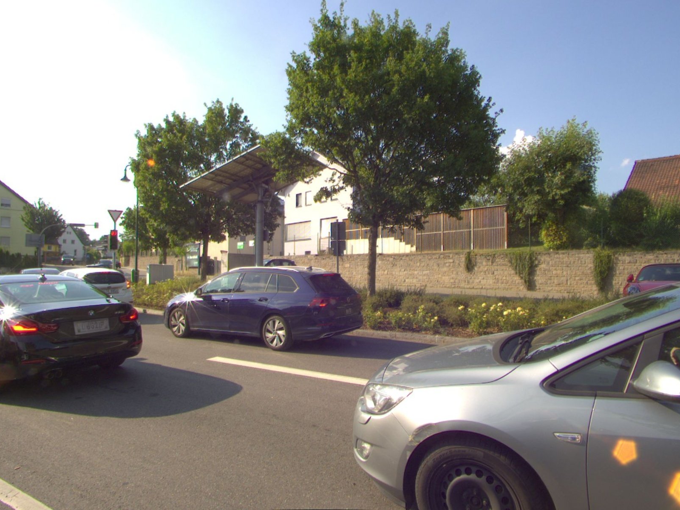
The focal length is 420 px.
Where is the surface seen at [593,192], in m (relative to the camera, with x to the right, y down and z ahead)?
(12.77, -3.02, 21.84)

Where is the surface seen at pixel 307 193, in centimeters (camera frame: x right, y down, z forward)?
(-332, -597, 4188)

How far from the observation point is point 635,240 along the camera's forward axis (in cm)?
1967

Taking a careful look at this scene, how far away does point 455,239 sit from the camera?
2699 cm

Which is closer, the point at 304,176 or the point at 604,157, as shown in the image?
the point at 304,176

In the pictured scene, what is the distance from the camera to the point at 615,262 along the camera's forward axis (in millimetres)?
18915

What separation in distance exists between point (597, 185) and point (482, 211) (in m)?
5.87

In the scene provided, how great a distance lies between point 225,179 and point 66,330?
1066 centimetres

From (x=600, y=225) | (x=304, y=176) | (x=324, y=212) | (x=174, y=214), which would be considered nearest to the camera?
(x=304, y=176)

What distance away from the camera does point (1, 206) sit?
57.3 m

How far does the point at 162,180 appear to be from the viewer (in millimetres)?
15791

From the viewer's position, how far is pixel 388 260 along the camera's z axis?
28.0 meters

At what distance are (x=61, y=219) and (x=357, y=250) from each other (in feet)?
143

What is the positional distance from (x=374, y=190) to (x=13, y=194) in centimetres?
6797

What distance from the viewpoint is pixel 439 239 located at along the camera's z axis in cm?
2781

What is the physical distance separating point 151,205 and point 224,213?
2972mm

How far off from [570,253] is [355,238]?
1715cm

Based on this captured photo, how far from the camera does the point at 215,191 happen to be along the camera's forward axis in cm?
1531

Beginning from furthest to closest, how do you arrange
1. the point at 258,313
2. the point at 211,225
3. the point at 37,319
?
the point at 211,225 → the point at 258,313 → the point at 37,319

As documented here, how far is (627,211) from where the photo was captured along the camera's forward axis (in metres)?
19.7

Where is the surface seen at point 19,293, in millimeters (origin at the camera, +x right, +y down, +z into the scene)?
(-4128, 476, 5163)

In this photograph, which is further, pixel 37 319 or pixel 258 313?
pixel 258 313

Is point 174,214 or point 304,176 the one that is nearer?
point 304,176
